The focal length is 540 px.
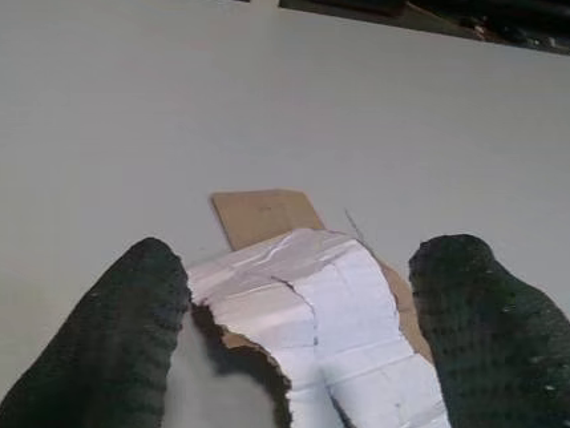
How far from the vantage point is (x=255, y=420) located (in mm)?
167

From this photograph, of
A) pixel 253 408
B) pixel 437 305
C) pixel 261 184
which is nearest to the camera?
pixel 437 305

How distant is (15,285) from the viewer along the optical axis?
7.47 inches

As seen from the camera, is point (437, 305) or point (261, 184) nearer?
point (437, 305)

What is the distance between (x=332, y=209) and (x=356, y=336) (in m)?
0.117

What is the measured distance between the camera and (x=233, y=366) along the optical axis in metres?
0.183

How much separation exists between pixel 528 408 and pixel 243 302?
0.117m

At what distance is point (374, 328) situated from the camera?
0.192 m

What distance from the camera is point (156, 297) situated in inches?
3.26

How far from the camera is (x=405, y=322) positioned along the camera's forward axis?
0.227 metres

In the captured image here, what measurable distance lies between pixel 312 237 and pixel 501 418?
0.157 m

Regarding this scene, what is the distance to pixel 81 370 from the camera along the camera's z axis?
0.209 feet

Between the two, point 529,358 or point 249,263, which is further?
point 249,263

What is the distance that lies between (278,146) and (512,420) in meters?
0.281

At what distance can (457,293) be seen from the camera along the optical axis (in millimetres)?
87

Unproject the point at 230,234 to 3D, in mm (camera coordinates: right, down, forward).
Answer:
(-26, 10, 252)

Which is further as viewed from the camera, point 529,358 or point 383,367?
point 383,367

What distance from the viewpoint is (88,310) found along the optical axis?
0.075 meters

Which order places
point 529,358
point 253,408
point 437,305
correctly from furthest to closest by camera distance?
point 253,408 → point 437,305 → point 529,358

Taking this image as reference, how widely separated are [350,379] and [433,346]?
8.8 centimetres

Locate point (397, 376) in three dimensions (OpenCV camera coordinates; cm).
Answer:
(3.8, 5.6, 18.5)

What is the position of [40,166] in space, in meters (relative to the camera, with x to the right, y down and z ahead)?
(-0.118, -0.022, 0.255)

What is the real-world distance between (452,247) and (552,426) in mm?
38
